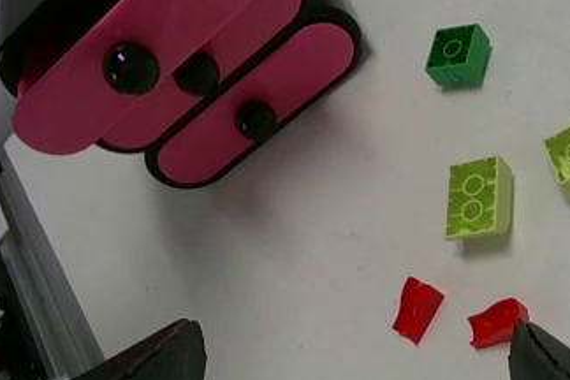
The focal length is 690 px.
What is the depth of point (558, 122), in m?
0.40
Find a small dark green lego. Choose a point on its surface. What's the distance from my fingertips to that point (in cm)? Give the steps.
Where the fingertips would meet: pixel (356, 337), depth ~ 14.9 cm
Small dark green lego: pixel (458, 53), depth ~ 43.7 cm
Forward = object depth - fingertip depth = 43.7 - 14.9 = 28.8 cm
Right of the fingertips ~ 5.2 cm
Down from the fingertips ~ -14.8 cm
Distance = sqrt(forward**2 + right**2 + down**2) = sqrt(28.8**2 + 5.2**2 + (-14.8)**2) = 32.8 cm
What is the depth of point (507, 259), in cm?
38.5
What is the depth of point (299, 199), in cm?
49.8
